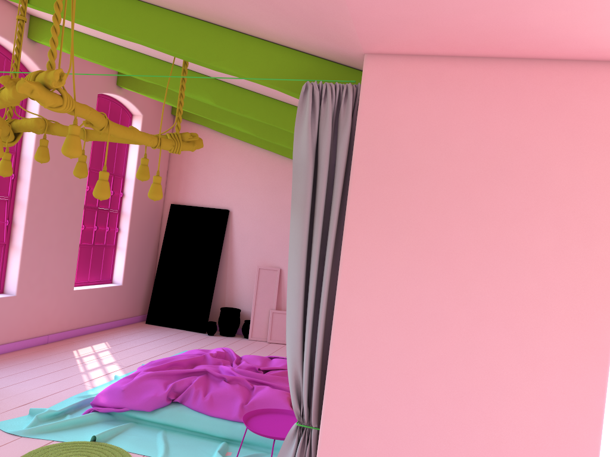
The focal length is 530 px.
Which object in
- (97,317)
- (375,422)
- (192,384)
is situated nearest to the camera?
(375,422)

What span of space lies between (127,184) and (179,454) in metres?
5.72

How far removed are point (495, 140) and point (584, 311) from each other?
3.23ft

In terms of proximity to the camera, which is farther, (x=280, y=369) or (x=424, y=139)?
(x=280, y=369)

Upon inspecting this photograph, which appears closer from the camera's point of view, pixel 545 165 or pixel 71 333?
pixel 545 165

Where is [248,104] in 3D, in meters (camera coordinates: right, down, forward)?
(-0.61, -1.39, 5.63)

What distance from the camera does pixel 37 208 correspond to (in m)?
6.81

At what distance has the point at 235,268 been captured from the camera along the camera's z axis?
9.52 meters

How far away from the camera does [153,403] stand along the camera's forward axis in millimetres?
4757

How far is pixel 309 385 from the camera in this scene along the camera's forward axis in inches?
126

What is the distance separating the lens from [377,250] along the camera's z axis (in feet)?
9.59

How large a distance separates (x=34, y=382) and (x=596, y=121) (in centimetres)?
565

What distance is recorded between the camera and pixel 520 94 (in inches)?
109

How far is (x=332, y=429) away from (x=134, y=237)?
6.95 meters

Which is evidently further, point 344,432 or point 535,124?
point 344,432

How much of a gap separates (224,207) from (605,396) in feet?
25.3

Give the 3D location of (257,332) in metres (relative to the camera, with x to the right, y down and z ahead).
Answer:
(-0.83, 1.70, 9.10)

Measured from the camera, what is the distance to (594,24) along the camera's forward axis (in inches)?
90.7

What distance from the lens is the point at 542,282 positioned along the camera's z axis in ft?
8.92

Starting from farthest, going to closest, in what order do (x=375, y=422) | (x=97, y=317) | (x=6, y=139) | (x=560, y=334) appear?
(x=97, y=317) → (x=6, y=139) → (x=375, y=422) → (x=560, y=334)

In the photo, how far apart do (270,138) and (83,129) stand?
12.6 ft

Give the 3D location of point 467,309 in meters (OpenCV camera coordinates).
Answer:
(0.86, 0.40, 2.80)

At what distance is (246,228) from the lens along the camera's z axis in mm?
9497
